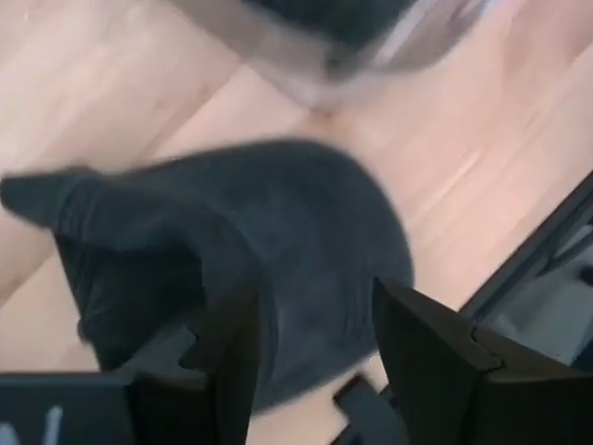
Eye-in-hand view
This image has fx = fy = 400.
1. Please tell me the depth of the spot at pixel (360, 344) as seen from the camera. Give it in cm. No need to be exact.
23 cm.
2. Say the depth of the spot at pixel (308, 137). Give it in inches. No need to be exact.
10 in.
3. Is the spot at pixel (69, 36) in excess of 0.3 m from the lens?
No.
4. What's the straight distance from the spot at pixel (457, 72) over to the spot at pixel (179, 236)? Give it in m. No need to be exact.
0.21 m.
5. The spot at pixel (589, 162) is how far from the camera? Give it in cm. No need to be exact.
28 cm.
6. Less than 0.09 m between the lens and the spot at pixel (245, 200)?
No.
